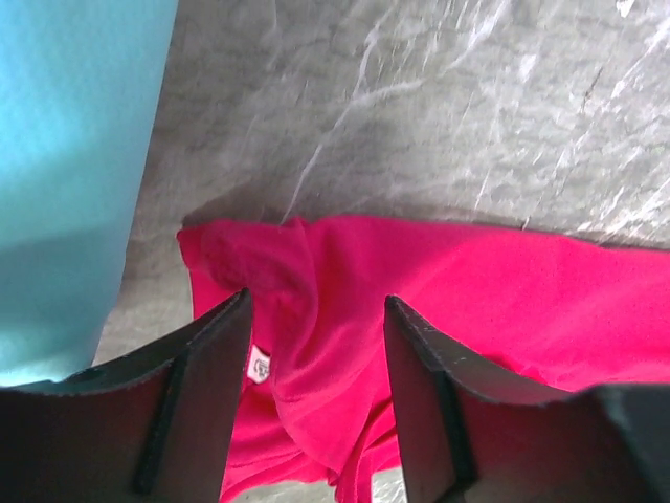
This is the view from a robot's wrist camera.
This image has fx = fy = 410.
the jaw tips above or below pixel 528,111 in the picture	Below.
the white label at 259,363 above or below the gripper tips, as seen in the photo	Below.
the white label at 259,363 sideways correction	Left: 1.3 inches.
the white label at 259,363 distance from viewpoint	8.4 inches.
